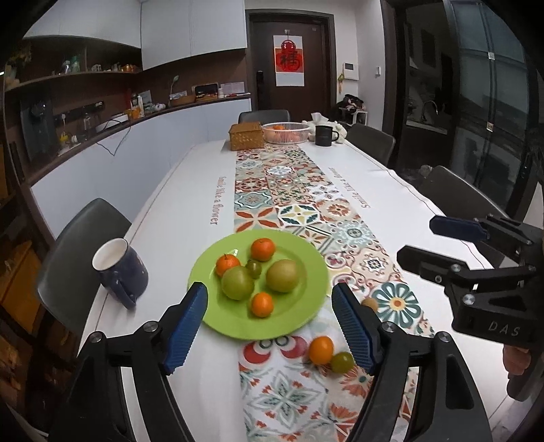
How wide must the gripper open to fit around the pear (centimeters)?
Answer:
That'd be about 4.8 centimetres.
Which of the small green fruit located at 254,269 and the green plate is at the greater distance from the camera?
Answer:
The small green fruit is deeper.
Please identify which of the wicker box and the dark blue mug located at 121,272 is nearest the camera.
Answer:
The dark blue mug.
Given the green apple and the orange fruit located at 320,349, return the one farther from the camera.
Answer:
The green apple sits farther back.
